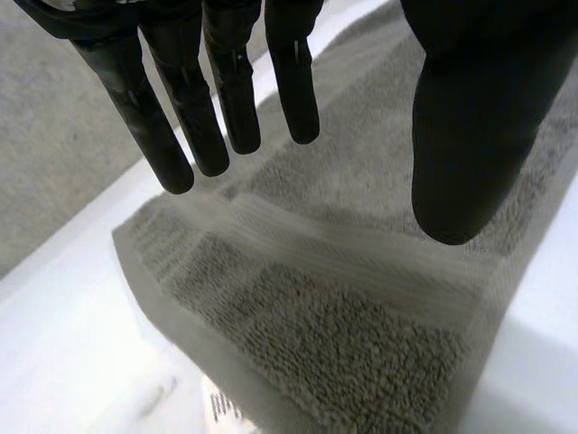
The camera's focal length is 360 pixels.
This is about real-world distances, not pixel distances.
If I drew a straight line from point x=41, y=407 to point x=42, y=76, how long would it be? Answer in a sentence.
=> My estimate is 551 millimeters.
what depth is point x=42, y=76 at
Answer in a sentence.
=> I'd estimate 583 millimeters.
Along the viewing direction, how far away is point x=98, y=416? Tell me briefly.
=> 213 millimeters or so.
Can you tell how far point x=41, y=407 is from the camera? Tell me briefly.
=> Estimated at 249 millimeters.
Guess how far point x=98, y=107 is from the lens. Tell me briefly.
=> Roughly 637 millimeters from the viewpoint.
